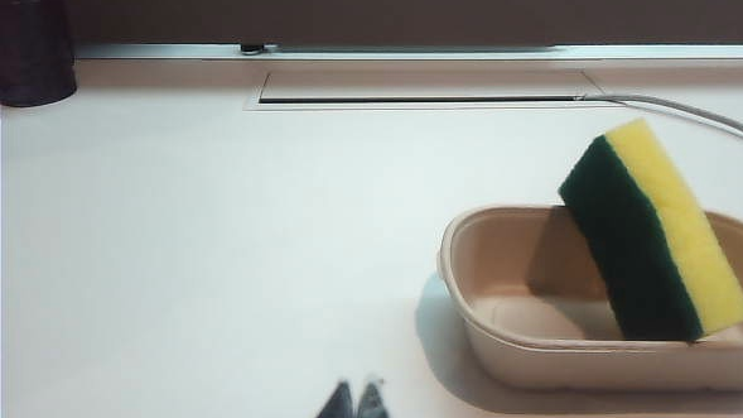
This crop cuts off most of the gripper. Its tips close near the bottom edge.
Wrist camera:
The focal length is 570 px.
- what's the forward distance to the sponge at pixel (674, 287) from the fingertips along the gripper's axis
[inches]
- 5.3 in.
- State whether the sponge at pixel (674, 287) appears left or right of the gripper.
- Right.
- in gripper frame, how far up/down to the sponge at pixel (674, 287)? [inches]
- 3.4 in down.
